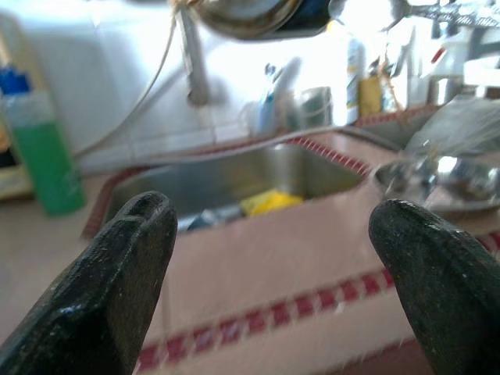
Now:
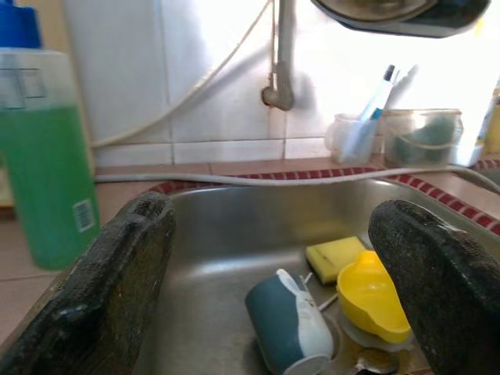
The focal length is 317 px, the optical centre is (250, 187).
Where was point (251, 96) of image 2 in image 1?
[181, 101]
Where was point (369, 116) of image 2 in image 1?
[264, 100]
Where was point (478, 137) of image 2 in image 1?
[347, 102]
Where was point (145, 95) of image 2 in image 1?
[105, 113]
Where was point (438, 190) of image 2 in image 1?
[316, 142]
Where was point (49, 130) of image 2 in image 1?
[45, 137]
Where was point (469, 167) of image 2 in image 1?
[349, 124]
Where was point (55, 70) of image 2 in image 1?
[43, 104]
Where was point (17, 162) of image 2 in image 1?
[31, 156]
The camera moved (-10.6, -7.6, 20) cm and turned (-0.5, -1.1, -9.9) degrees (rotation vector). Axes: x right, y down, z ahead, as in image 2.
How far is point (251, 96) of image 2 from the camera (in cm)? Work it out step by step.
In image 1: (181, 101)
Lens distortion: small
Without the rotation = (181, 101) rotated by (0.5, 1.1, 9.9) degrees = (203, 88)
Parallax in x = 203 − 251 = -48 px
Pixels from centre = 203 − 250 = -47 px
Depth = (focal length × move right − pixels from centre × move ahead) / parallax = (317 × (-10.6) − (-47) × 20) / (-48) = (-3360.2 − (-940)) / (-48) = -2420.2 / (-48) = 50.4 cm
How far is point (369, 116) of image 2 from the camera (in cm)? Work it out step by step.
In image 1: (264, 100)
Lens distortion: small
Without the rotation = (264, 100) rotated by (0.5, 1.1, 9.9) degrees = (285, 101)
Parallax in x = 285 − 369 = -84 px
Pixels from centre = 285 − 250 = 35 px
Depth = (focal length × move right − pixels from centre × move ahead) / parallax = (317 × (-10.6) − 35 × 20) / (-84) = (-3360.2 − 700) / (-84) = -4060.2 / (-84) = 48.3 cm
